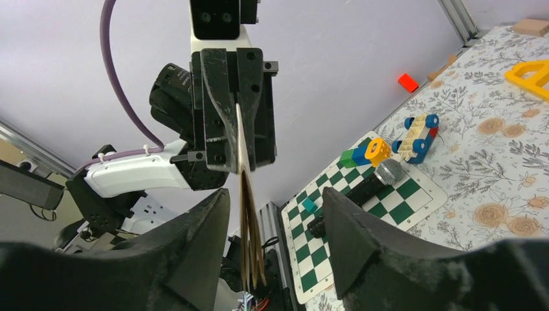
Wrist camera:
[INFO] the spot at pixel (156,244) depth (from camera): 7 cm.
[INFO] the spot at pixel (528,105) observed depth: 46 cm.
[INFO] the spot at pixel (406,116) camera range: 68 cm.
[INFO] depth of the spot at pixel (524,32): 57 cm.
